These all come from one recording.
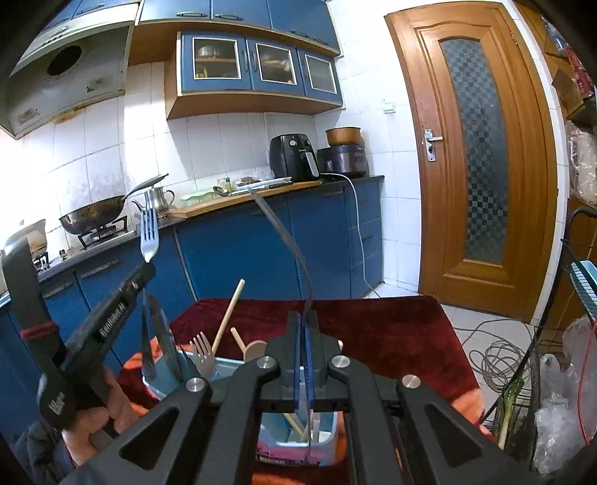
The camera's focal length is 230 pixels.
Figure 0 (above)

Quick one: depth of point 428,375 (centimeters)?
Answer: roughly 24.4cm
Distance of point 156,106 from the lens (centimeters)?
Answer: roughly 84.4cm
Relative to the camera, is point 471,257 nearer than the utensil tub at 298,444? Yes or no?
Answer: no
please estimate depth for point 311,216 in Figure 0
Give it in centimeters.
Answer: roughly 104.2cm
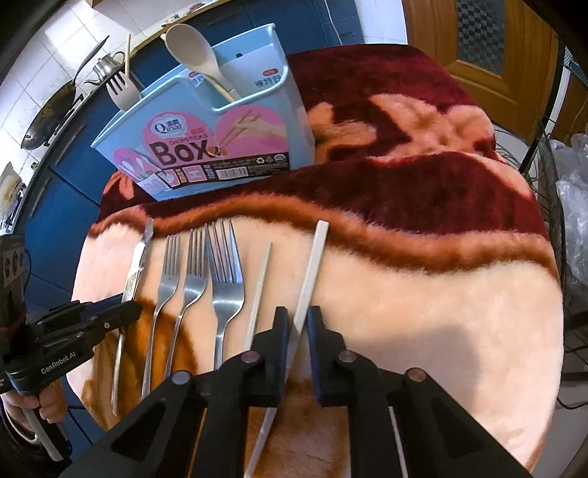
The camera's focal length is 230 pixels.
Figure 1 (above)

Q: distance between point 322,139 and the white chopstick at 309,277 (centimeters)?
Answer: roughly 13.4cm
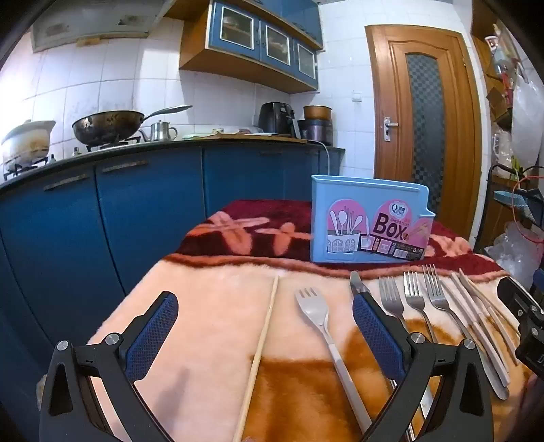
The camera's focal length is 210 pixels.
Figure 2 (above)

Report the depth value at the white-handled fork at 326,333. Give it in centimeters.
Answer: roughly 15.2cm
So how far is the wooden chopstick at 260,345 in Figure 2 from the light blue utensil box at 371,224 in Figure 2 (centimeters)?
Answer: roughly 19.3cm
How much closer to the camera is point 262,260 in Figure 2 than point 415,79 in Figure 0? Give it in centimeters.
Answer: 56.6cm
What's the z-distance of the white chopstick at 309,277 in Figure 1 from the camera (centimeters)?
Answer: roughly 12.9cm
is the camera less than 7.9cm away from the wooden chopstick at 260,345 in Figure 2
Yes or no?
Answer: no
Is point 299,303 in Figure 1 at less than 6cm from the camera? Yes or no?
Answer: no
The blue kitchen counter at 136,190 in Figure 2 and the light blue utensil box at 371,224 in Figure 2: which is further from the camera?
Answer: the blue kitchen counter
